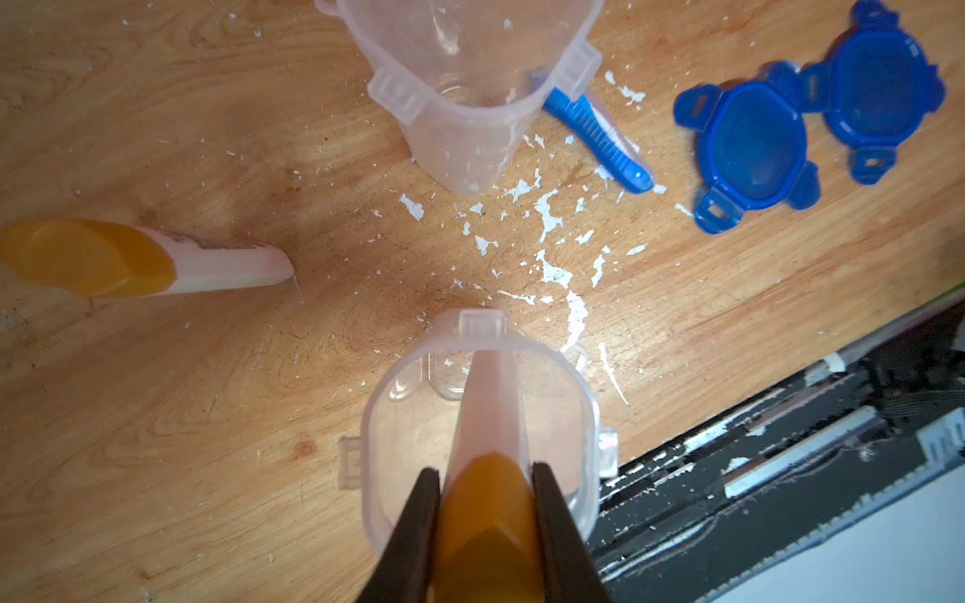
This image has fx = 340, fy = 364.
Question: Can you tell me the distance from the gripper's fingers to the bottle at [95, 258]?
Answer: 0.142 metres

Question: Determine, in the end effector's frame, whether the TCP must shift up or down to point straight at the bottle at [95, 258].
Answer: up

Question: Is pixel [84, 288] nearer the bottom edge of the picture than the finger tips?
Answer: no

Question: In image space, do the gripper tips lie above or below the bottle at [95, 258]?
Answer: below

